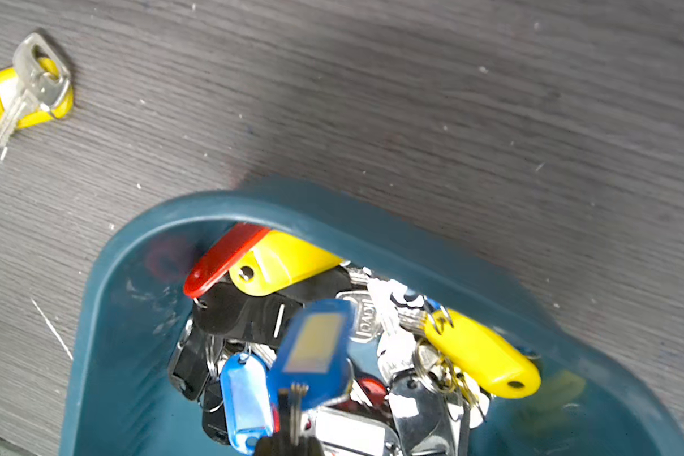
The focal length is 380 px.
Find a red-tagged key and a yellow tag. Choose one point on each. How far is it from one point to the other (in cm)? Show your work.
Red-tagged key: pixel (216, 255), depth ~ 12.9 cm
Yellow tag: pixel (476, 349), depth ~ 13.7 cm
Difference across the image ~ 9.7 cm
Depth difference = 13.7 - 12.9 = 0.8 cm
Straight-line distance = sqrt(difference across the image**2 + depth difference**2) = sqrt(9.7**2 + 0.8**2) = 9.7 cm
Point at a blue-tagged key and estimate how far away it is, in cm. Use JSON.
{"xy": [242, 408], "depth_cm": 15.6}
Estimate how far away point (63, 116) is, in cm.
16.6
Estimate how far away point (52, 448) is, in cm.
26.6
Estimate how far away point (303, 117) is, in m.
0.142
